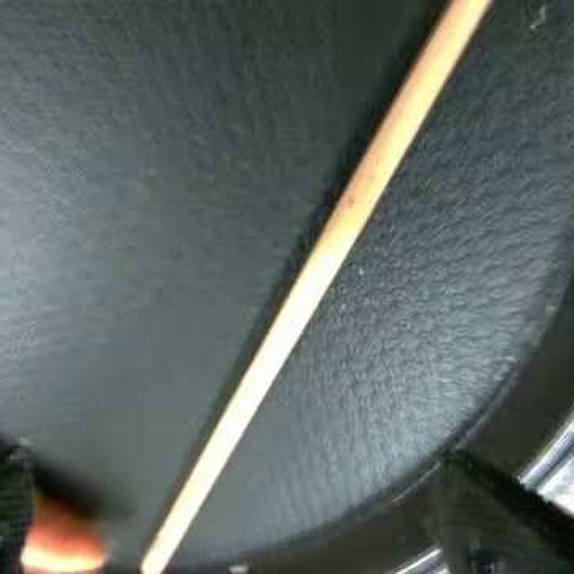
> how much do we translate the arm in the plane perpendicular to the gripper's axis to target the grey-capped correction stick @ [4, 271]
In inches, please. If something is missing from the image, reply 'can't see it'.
can't see it
